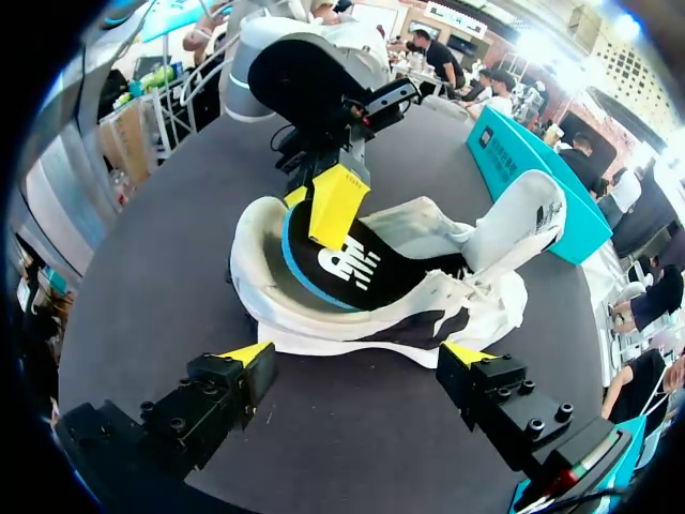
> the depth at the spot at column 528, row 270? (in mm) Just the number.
301
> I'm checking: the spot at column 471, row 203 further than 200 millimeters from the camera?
yes
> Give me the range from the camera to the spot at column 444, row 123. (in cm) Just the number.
58.8
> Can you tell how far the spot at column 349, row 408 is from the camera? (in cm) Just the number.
16.3
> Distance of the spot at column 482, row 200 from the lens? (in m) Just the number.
0.370
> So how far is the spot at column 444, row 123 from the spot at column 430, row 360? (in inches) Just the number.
27.9
